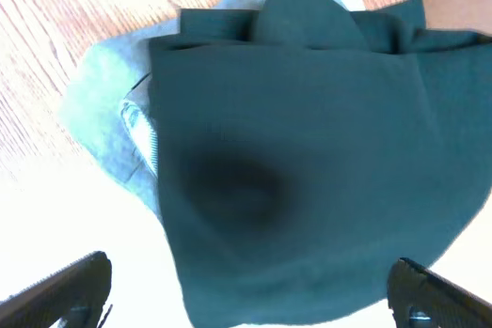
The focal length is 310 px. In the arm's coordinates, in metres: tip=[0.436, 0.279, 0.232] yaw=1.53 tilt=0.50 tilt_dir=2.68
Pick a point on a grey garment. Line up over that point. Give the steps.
Grey garment: at (103, 114)
Spot straight below the gripper: (202, 191)
Gap right in the image ≈ -0.087 m
Gap up in the image ≈ 0.072 m
Image right, in the arm's axes = (cos(yaw), sin(yaw)) = (cos(1.53), sin(1.53)) = (0.041, 0.999)
Image up, in the arm's axes = (-sin(yaw), cos(yaw)) = (-0.999, 0.041)
Move = gap right · image right + gap up · image up = -0.087 · (0.041, 0.999) + 0.072 · (-0.999, 0.041) = (-0.075, -0.084) m
New position = tip + move = (0.436, 0.279) + (-0.075, -0.084) = (0.361, 0.195) m
Distance to move = √((-0.075)² + (-0.084)²) = 0.113 m
Lined up before moving (within 0.02 m)? 0.113 ≥ 0.02, so no
